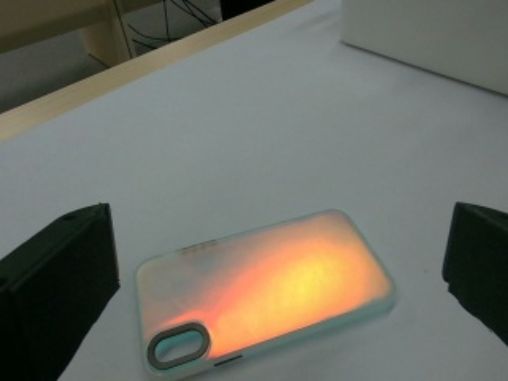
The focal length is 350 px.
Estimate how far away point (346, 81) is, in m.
0.38
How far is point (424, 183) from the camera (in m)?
0.27
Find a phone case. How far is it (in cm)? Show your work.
Position in the image: (253, 289)
Opposite edges: (141, 325), (372, 253)
Apparent size = √((372 - 141)² + (325 - 253)²) = 242 px
True size ≈ 14.9 cm
Distance = focal length · true size / apparent size = 350 · 14.9 / 242 = 21.5 cm
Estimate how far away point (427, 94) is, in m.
0.36
